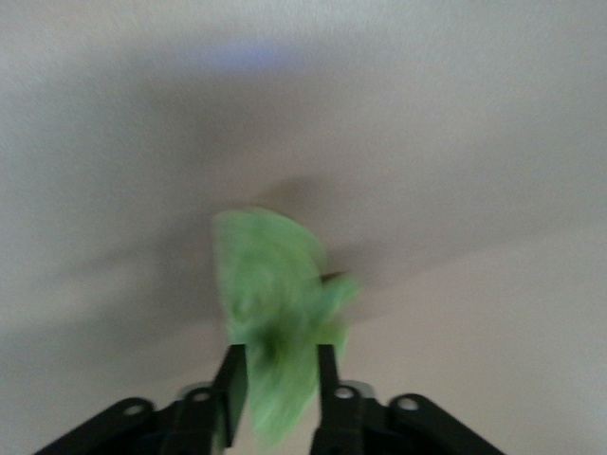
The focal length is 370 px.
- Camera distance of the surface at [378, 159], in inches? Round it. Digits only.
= 7
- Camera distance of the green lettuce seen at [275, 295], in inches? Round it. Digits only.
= 6
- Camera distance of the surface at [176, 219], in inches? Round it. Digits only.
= 7
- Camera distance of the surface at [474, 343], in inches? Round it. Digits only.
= 9
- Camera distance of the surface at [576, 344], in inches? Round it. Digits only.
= 10
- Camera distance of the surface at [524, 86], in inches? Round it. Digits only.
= 6
